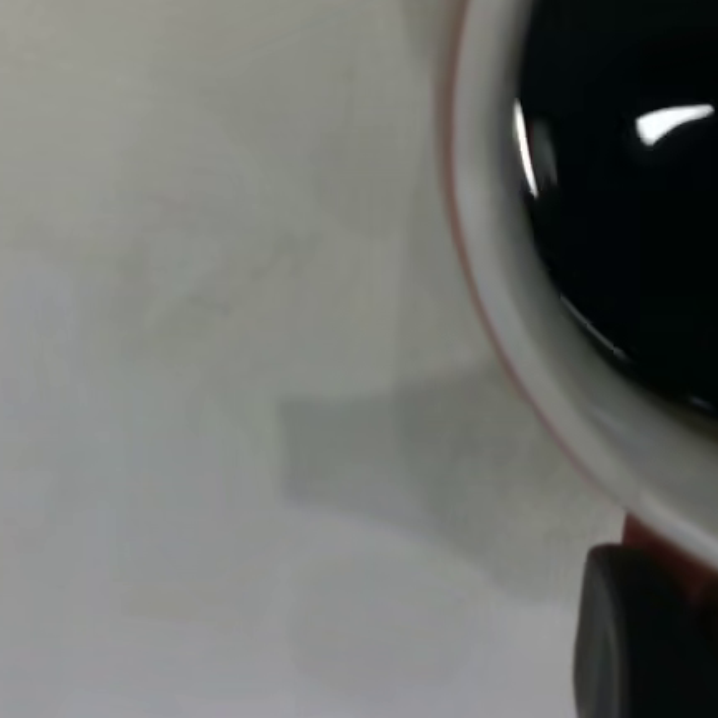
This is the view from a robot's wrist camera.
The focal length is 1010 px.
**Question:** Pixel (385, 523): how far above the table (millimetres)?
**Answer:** 0 mm

